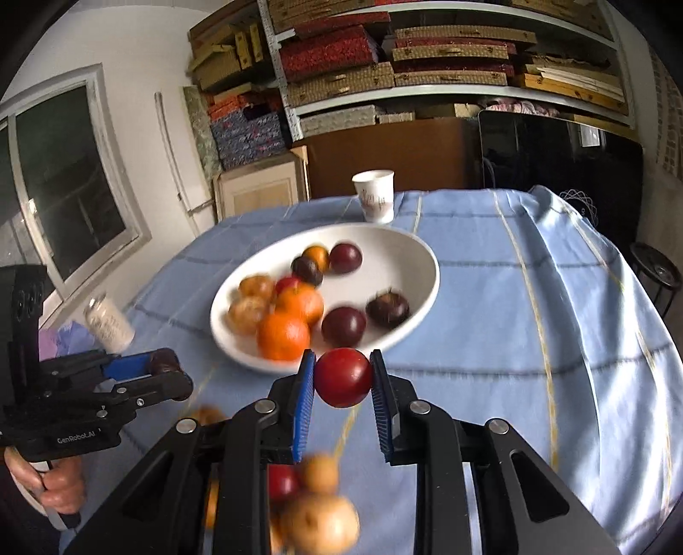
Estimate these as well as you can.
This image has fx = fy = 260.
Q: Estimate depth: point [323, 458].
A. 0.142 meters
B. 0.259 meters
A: A
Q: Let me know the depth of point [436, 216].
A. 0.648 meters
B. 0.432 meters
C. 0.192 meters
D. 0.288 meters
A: B
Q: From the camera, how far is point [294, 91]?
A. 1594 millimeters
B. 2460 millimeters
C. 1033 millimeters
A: C
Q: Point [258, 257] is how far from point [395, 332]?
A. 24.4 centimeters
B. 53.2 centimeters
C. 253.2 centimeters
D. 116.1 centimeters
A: A
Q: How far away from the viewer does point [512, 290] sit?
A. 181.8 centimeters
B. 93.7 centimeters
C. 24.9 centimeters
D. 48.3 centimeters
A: C
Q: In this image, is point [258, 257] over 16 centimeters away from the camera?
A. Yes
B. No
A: A
